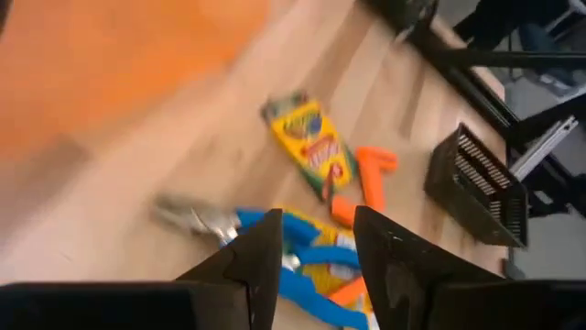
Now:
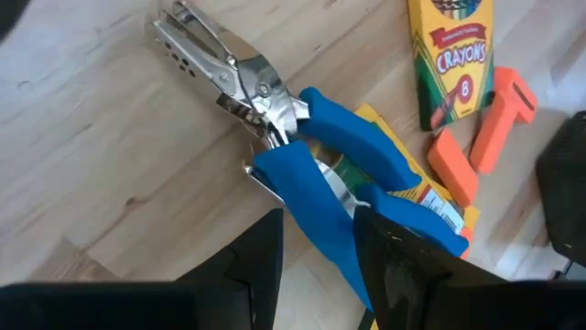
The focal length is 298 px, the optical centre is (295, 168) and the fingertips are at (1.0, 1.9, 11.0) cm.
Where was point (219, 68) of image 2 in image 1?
[188, 218]
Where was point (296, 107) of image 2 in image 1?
[231, 220]
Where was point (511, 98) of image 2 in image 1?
[370, 162]
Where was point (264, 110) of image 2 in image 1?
[215, 228]
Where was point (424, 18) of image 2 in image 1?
[291, 148]
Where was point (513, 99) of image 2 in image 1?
[372, 162]
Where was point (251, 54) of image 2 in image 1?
[202, 205]
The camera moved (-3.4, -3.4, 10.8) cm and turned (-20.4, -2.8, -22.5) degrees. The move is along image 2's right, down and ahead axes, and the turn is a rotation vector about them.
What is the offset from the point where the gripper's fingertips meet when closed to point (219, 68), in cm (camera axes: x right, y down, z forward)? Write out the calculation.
Same point in image 1: (188, 218)
Lens distortion: small
Corrected for the turn = (188, 218) rotated by (20.4, 2.8, 22.5) degrees = (211, 71)
Disparity in x = 211 − 219 = -8 px, too small to triangulate
Depth by eye ≈ 10.7 cm
Right of the camera = (x − centre x) × depth ÷ focal length = (219 − 295) × 10.7 ÷ 298 = -2.7 cm
Down from the camera = (y − centre y) × depth ÷ focal length = (68 − 168) × 10.7 ÷ 298 = -3.6 cm
From the fingertips = (right, down, depth) − fingertips = (-2.7, -3.6, 10.7) − (1.0, 1.9, 11.0) = (-3.7, -5.5, -0.3) cm
Is that point where the fingertips would close? no
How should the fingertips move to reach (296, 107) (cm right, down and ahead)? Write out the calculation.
Same point in image 1: (231, 220)
Lens distortion: small
Corrected for the turn = (231, 220) rotated by (20.4, 2.8, 22.5) degrees = (251, 89)
Disparity in x = 251 − 296 = -45 px
Pixels from centre = 251 − 295 = -44 px
Depth = (focal length × move right − pixels from centre × move ahead) ÷ disparity = (298 × (-3.4) − (-44) × 10.8) ÷ (-45) = (-1013.2 − (-475.2)) ÷ (-45) = -538 ÷ (-45) = 12.0 cm
Right of the camera = (x − centre x) × depth ÷ focal length = (296 − 295) × 12.0 ÷ 298 = 0.0 cm
Down from the camera = (y − centre y) × depth ÷ focal length = (107 − 168) × 12.0 ÷ 298 = -2.5 cm
From the fingertips = (right, down, depth) − fingertips = (0.0, -2.5, 12.0) − (1.0, 1.9, 11.0) = (-1.0, -4.4, 1.0) cm
Is that point where the fingertips would close? no
